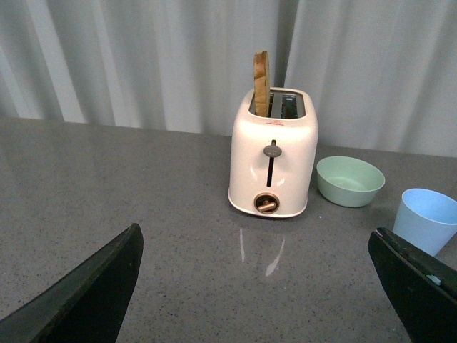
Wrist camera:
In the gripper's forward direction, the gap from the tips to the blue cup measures 0.21 meters.
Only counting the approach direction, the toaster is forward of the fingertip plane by 0.27 meters.
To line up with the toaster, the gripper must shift right.
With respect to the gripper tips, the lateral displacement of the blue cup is 0.24 meters to the right.
